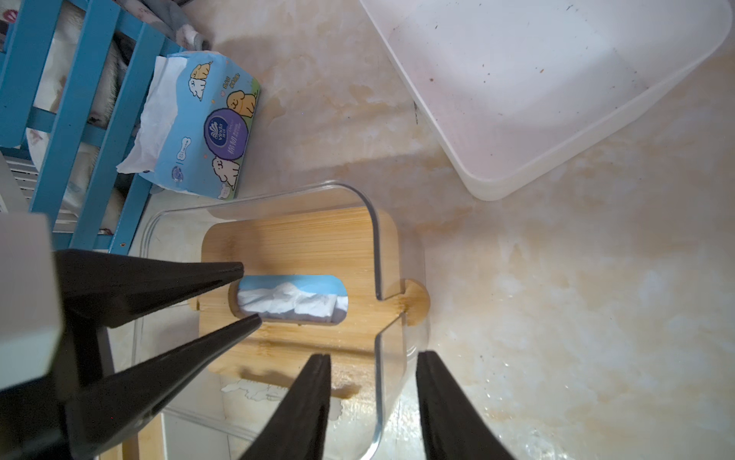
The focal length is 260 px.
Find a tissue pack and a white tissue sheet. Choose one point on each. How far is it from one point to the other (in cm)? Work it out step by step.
Tissue pack: pixel (200, 160), depth ~ 26.0 cm
White tissue sheet: pixel (159, 114), depth ~ 28.0 cm
Gap across the image ~ 7.8 cm
Depth gap = 28.0 - 26.0 = 2.0 cm
Total distance = sqrt(gap across the image**2 + depth gap**2) = sqrt(7.8**2 + 2.0**2) = 8.1 cm
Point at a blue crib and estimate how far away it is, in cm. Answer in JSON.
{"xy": [85, 71], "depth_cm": 27.5}
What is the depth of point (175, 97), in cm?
27.4
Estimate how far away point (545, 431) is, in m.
0.167
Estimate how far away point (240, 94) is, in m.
0.279
